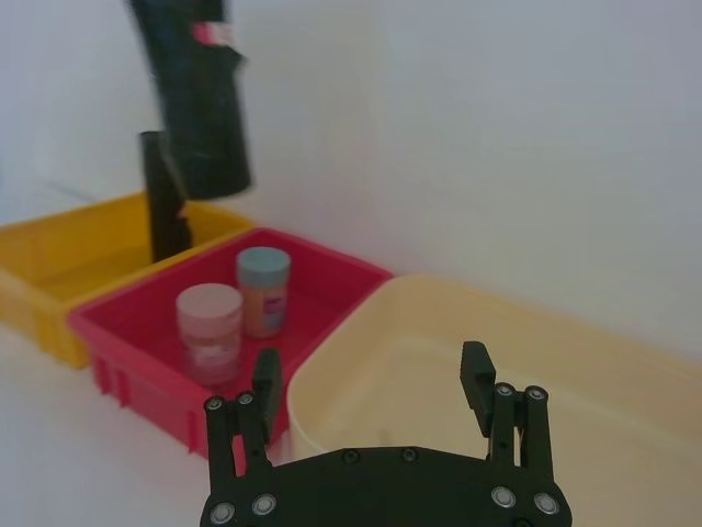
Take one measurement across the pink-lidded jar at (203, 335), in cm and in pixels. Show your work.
Physical size ≈ 4.6 cm
Opposite edges: (180, 335), (240, 335)
Size in pixels = 240 - 180 = 60 px
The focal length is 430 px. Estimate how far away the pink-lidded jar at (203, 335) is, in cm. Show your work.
Depth = focal length · physical size / size in pixels = 430 · 4.6 / 60 = 33.0 cm
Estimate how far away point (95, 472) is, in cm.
29.4
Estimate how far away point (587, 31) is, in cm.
33.6
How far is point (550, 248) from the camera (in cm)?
40.1
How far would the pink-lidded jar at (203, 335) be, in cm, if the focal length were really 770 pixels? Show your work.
Depth = focal length · physical size / size in pixels = 770 · 4.6 / 60 = 59.0 cm
